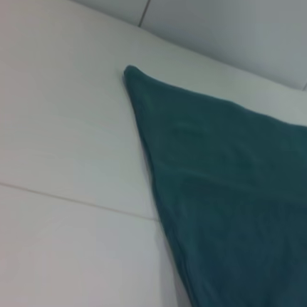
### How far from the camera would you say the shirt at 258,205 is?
431 mm.

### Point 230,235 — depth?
370 mm.

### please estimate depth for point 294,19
874 mm.

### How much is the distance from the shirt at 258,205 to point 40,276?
242 mm.

